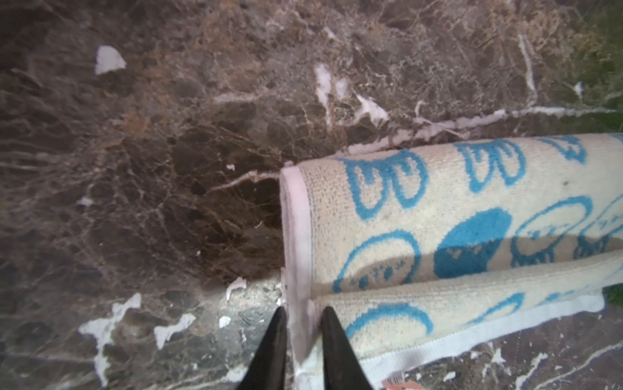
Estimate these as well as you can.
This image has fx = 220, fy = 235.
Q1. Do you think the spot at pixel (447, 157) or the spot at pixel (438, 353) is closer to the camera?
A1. spot at pixel (447, 157)

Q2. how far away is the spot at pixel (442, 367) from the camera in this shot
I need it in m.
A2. 0.162

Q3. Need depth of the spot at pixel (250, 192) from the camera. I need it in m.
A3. 0.103

